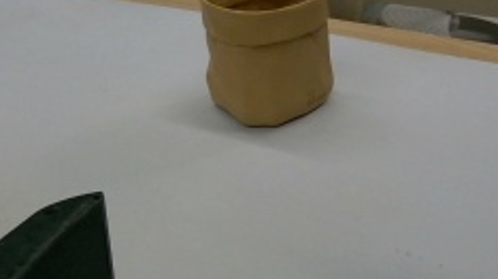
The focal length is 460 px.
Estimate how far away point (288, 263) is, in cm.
20.7
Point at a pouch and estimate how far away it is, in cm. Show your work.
Position in the image: (269, 52)
Edge pixels: (211, 56), (327, 47)
Apparent size = sqrt((327 - 211)**2 + (56 - 47)**2) = 116 px
Physical size ~ 7.2 cm
Distance = focal length * physical size / apparent size = 460 * 7.2 / 116 = 28.6 cm
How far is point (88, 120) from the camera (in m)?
0.308
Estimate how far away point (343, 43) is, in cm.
40.8
